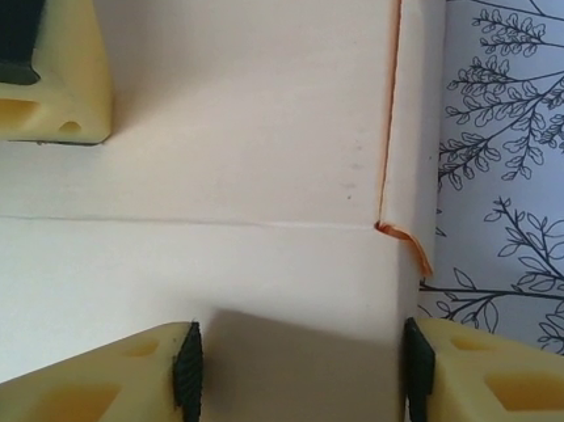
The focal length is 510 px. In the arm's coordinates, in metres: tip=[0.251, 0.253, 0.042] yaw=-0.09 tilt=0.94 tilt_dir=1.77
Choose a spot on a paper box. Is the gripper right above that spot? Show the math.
Paper box: pixel (257, 197)
Going straight down, the gripper lands at: (304, 345)
Gap right in the picture ≈ -0.006 m
Gap up in the picture ≈ 0.027 m
Picture right, in the arm's axes = (cos(yaw), sin(yaw)) = (cos(-0.09), sin(-0.09)) = (0.996, -0.090)
Picture up, in the arm's axes = (-sin(yaw), cos(yaw)) = (0.090, 0.996)
Move = gap right × picture right + gap up × picture up = -0.006 × (0.996, -0.090) + 0.027 × (0.090, 0.996) = (-0.004, 0.027) m
Target = tip + move = (0.251, 0.253) + (-0.004, 0.027) = (0.247, 0.280) m
Distance to move = √((-0.004)² + 0.027²) = 0.027 m
Lined up (within 0.02 m)? 0.027 ≥ 0.02, so no
